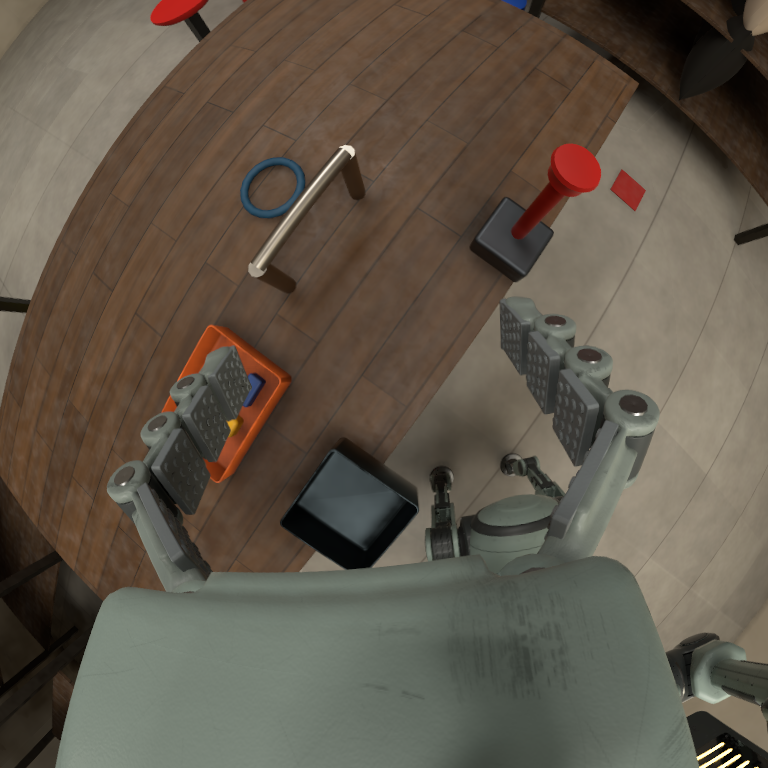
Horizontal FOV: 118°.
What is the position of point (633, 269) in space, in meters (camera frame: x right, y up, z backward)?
(1.058, 0.485, -1.292)

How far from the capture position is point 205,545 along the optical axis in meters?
0.652

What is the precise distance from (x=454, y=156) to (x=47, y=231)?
2.343m

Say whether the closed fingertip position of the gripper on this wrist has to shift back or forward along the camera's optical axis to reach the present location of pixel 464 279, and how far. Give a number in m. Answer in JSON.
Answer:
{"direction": "forward", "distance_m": 0.438}

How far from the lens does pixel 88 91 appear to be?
4.490 ft

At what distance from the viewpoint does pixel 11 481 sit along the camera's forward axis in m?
0.695

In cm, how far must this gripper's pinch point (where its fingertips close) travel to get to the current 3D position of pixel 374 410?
46.6

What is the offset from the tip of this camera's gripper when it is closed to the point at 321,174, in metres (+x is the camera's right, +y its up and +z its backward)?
(-0.076, 0.264, -0.290)

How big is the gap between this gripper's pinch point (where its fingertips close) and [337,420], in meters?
0.478

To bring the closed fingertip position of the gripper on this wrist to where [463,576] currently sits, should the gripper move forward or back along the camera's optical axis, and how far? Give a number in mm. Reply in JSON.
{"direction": "back", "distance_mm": 104}

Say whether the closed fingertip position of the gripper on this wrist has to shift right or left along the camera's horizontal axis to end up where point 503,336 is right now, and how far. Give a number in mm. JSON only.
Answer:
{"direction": "right", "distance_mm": 55}

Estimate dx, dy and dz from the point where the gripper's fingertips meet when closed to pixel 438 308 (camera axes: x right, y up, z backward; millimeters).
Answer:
(95, 108, -444)

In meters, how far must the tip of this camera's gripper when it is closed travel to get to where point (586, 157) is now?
0.324

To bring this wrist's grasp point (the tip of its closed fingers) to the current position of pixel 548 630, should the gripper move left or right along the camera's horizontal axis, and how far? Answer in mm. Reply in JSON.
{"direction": "right", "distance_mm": 25}

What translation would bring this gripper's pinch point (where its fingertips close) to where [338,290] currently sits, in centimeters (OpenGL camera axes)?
(-6.8, 14.0, -45.1)

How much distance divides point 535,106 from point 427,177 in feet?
0.954

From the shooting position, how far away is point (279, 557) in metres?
0.643

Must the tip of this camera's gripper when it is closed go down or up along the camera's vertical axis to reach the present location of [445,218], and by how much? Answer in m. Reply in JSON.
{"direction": "up", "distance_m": 0.263}

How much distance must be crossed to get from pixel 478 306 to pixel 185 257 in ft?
1.778

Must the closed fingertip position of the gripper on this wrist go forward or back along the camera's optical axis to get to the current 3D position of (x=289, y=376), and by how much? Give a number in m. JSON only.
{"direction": "forward", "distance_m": 0.453}
